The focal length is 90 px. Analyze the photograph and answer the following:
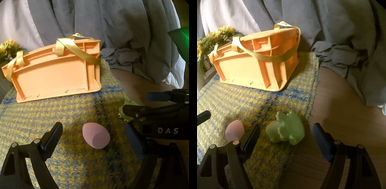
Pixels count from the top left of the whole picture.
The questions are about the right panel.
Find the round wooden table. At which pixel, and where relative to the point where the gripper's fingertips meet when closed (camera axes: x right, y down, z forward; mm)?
(350, 116), offset (144, 4, 43)

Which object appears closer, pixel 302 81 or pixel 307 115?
pixel 307 115

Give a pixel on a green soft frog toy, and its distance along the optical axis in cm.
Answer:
(286, 128), 12.1 cm

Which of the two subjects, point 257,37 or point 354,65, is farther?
point 354,65

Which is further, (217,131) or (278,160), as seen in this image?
(217,131)

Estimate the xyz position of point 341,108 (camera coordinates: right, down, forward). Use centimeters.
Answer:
(12.0, 3.1, 18.8)

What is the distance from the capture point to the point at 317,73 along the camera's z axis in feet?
0.939

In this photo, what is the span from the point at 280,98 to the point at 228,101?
0.524 ft

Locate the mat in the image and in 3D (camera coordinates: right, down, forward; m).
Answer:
(241, 101), at (-0.131, 0.018, 0.209)

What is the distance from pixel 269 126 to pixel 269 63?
125 millimetres

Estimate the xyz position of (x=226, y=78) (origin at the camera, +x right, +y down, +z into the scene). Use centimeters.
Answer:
(-25.1, -6.5, 27.7)

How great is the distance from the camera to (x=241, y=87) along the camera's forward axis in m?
0.250

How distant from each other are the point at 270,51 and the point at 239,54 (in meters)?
0.079

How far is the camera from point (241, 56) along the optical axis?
0.583 feet

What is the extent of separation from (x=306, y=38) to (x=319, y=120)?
301 millimetres

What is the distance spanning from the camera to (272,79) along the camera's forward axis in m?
0.210

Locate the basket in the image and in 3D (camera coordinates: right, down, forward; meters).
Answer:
[258, 62], at (-0.065, -0.066, 0.167)

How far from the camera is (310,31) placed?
0.265 metres

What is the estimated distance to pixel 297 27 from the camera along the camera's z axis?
9.01 inches

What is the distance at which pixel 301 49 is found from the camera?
0.340 m

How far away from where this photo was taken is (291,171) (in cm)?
10.2
